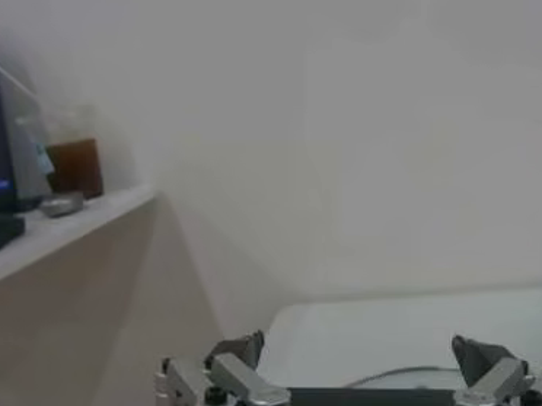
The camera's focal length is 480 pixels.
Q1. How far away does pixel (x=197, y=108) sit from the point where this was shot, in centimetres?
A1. In camera coordinates, pixel (x=197, y=108) has a depth of 70 centimetres.

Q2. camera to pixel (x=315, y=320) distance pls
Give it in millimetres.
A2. In this image, the depth of pixel (x=315, y=320) is roughly 658 millimetres.

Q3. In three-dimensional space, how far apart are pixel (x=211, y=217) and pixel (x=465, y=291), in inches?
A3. distance from pixel (x=211, y=217) to pixel (x=465, y=291) is roughly 15 inches

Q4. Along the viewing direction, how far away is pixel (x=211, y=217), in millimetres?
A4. Pixel (x=211, y=217) lies at roughly 735 millimetres from the camera.

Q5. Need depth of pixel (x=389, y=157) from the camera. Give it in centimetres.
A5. From the lens, pixel (x=389, y=157) is about 64 centimetres away.

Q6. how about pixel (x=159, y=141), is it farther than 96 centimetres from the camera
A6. No.

